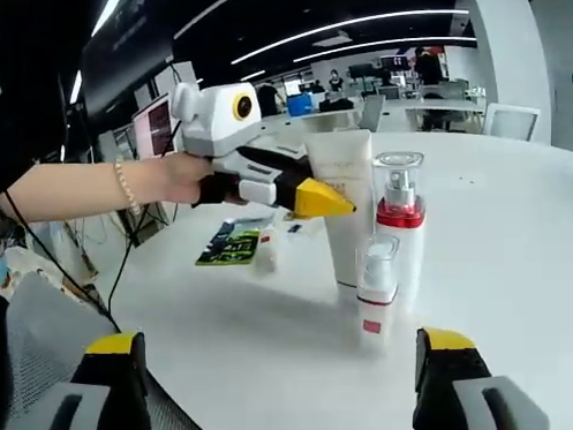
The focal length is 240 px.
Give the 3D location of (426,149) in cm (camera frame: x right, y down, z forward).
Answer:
(46.5, -22.4, 69.7)

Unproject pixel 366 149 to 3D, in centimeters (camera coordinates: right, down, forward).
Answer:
(6.2, -5.2, 17.9)

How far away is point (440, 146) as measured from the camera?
0.69m

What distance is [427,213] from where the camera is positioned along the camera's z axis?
0.38 meters

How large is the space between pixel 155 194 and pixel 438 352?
10.82 inches

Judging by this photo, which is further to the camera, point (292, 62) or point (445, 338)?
point (292, 62)

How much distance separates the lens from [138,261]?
1.610 ft

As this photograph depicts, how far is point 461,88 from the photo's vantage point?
102.04 inches

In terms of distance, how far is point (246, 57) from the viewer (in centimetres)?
466.3

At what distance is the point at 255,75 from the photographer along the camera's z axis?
4.97 meters

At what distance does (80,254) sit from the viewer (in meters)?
1.52

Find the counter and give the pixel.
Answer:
(514, 261)

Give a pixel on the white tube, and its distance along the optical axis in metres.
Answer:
[347, 247], 0.224 metres

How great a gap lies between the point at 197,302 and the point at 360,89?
6.18 metres

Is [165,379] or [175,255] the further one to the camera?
[175,255]

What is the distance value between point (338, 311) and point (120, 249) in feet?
6.36

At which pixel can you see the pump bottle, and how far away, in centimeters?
[399, 226], 16.8 centimeters

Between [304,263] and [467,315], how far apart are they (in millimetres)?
235

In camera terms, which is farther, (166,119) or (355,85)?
(355,85)

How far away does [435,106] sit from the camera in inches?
78.33
